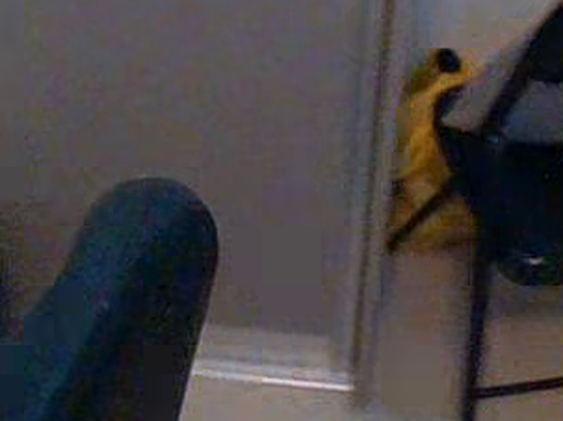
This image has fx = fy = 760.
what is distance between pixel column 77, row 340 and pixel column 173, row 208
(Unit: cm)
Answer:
2.7 centimetres
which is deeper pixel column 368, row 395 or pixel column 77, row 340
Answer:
pixel column 368, row 395
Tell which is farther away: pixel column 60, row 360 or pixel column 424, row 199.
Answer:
pixel column 424, row 199
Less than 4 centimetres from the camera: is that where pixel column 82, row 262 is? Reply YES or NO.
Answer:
NO
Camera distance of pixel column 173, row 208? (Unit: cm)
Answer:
9.4 centimetres
